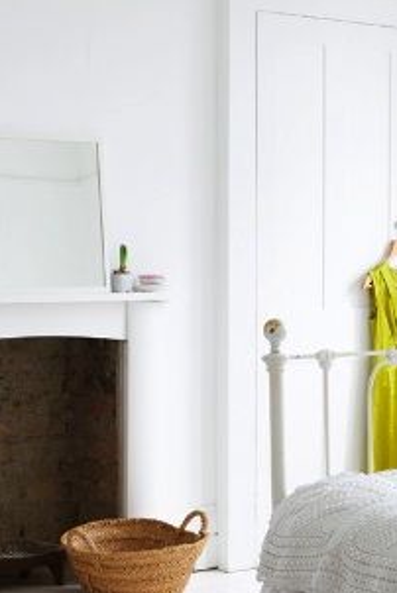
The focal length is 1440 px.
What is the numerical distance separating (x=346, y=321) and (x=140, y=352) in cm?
87

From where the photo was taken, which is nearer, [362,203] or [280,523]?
[280,523]

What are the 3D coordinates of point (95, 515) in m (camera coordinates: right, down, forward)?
(-0.38, 0.81, 5.36)

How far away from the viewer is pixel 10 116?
15.8ft

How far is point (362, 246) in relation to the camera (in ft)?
18.0

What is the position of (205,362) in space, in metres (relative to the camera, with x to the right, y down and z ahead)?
(0.03, 0.24, 5.25)

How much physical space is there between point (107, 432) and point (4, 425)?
369mm

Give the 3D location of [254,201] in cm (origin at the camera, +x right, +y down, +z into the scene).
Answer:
(20, -35, 524)

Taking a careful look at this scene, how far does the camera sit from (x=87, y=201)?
4940mm

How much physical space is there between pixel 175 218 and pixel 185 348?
47cm

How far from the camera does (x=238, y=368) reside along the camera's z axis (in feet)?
17.1

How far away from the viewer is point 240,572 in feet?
17.2

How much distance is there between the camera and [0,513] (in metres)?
5.27

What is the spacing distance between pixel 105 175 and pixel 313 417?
3.98 feet

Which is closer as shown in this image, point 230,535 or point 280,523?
point 280,523

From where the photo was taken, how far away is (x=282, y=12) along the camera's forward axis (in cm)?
528

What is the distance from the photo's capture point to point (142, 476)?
16.5ft

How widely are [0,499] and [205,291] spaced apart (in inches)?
41.7

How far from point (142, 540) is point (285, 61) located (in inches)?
71.2

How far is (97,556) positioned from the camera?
4.62 metres

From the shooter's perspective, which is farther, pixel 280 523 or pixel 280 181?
pixel 280 181
